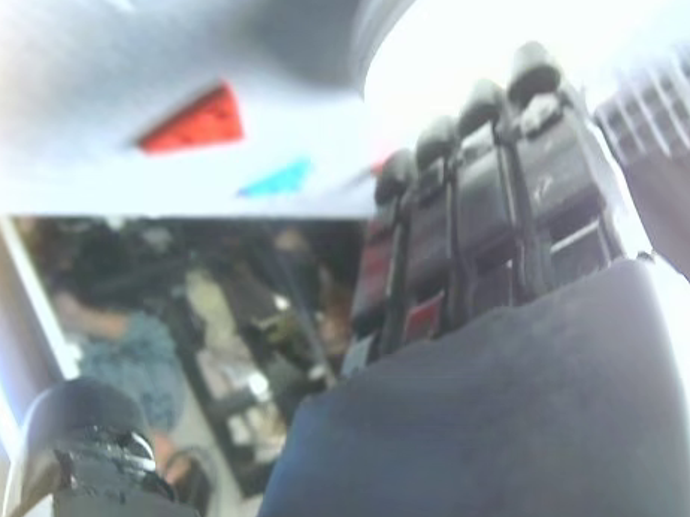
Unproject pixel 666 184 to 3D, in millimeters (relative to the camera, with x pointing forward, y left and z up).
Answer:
(821, -583, 135)

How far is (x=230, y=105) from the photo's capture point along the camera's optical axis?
0.766 ft

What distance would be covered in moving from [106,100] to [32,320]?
0.401m

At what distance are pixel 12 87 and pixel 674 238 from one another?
96.9 centimetres

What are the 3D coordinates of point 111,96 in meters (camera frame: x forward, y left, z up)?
(0.201, 0.088, 0.062)

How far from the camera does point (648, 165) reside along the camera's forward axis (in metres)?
0.829

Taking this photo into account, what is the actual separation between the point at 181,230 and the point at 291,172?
134.4cm

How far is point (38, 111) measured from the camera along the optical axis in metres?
0.190

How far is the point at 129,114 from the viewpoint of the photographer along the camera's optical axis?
0.219m

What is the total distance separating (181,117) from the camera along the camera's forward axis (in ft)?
0.764

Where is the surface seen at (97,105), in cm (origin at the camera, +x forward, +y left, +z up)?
(20.3, 9.4, 5.9)

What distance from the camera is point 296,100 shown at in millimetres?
276

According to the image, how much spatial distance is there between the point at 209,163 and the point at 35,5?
0.534 ft

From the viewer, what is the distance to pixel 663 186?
0.824 meters

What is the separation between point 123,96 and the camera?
20.5 cm

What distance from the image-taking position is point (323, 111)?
0.304 m
